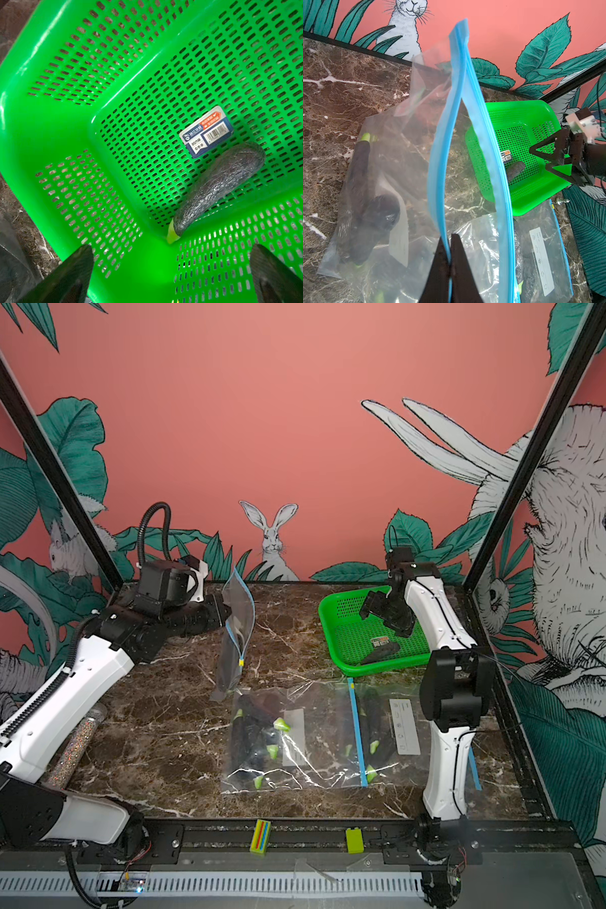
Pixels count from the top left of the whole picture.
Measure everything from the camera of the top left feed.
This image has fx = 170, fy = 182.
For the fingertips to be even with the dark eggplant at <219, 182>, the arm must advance 8.3 cm.
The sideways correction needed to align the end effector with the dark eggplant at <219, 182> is 4.9 cm right.
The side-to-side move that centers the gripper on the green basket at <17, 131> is 14.5 cm left.
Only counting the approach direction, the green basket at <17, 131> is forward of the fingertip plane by 8.8 cm.
